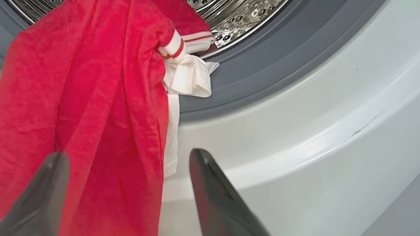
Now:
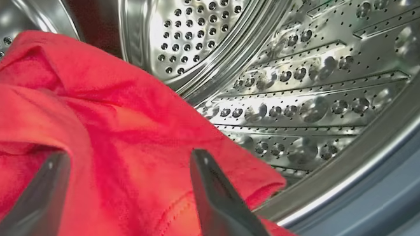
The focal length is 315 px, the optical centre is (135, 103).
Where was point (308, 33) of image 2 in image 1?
out of view
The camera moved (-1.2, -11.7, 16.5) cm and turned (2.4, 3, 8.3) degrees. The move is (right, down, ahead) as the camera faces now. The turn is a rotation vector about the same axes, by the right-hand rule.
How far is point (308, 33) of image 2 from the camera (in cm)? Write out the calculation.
Same point in image 1: out of view, so can't triangulate
Depth by eye ~ 33.1 cm
